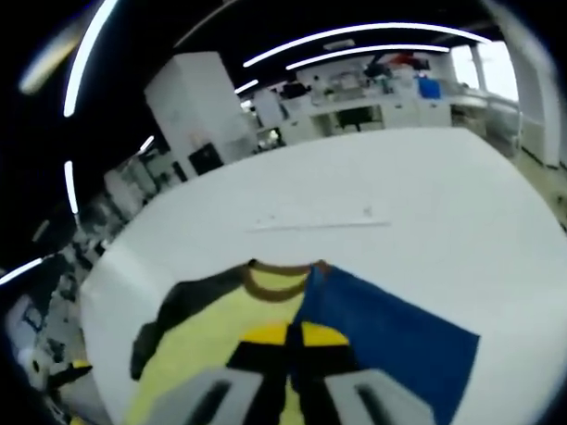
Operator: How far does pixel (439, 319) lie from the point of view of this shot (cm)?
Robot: 13.4 cm
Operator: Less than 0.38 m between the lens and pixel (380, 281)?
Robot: Yes
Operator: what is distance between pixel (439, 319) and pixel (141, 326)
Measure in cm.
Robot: 52.2 cm
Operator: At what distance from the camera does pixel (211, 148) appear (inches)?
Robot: 92.5 in
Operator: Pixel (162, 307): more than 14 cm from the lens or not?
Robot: Yes
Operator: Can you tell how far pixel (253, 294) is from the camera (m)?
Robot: 0.266 m
